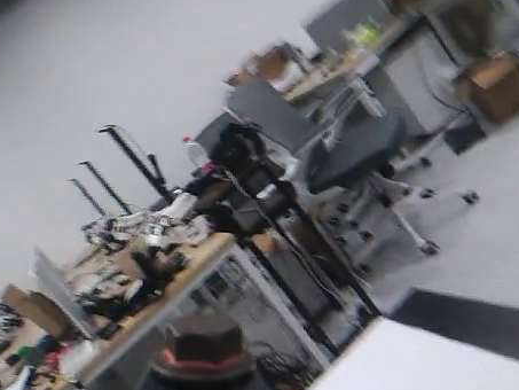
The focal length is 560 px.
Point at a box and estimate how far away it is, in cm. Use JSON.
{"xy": [495, 85], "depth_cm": 294.9}
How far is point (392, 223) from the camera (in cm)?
287.8
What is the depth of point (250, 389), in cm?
10.0
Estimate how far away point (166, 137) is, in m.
4.07
